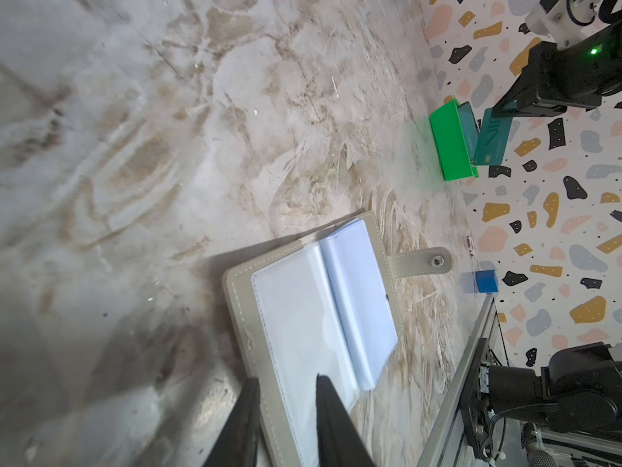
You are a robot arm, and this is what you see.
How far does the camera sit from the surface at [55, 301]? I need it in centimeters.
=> Roughly 6.9 centimeters.
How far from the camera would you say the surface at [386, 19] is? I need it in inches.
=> That's 15.5 inches.
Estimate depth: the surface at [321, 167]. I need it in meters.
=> Depth: 0.191 meters.
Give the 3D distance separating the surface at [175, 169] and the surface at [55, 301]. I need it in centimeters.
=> Looks like 5.9 centimeters.
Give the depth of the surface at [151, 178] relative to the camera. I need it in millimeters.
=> Roughly 98 millimeters from the viewpoint.
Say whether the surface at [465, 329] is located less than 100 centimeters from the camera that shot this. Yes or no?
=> yes
